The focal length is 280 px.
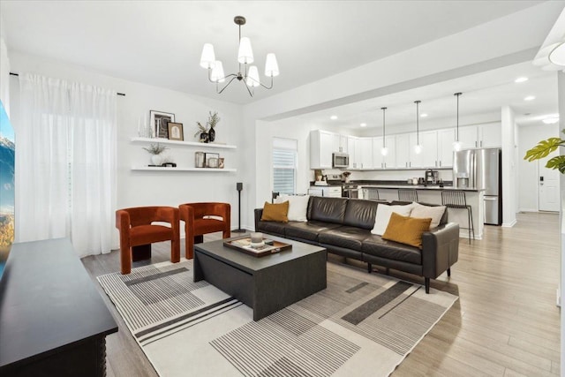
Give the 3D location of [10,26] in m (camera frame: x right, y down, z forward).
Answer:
(-2.92, -1.74, 2.95)

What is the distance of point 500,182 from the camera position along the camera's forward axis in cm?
643

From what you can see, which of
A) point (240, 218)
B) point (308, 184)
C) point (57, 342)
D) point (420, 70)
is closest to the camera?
point (57, 342)

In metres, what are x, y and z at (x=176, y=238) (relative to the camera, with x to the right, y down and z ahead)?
(-1.42, 0.67, 3.67)

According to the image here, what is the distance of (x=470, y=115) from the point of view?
7.04 m

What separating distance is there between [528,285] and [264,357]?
2957mm

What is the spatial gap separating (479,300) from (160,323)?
2868 mm

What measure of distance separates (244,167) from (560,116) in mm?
4901

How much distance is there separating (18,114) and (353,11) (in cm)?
428

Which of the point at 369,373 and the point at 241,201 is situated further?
the point at 241,201

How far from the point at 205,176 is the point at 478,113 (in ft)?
22.1

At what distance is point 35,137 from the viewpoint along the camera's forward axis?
3652 millimetres

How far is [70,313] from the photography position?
3.62 ft

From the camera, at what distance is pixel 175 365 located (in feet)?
5.67

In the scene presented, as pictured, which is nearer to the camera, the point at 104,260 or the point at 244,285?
the point at 244,285

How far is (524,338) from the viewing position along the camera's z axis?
6.57 feet

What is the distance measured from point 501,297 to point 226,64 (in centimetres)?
420

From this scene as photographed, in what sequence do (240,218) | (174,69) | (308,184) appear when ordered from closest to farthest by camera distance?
(174,69) → (240,218) → (308,184)

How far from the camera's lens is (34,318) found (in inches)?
42.1

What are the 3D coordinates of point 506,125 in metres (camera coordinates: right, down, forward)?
(4.99, -1.40, 6.14)

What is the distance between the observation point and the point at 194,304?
2529 mm

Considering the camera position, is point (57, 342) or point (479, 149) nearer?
point (57, 342)

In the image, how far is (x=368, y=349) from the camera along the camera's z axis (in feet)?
6.20
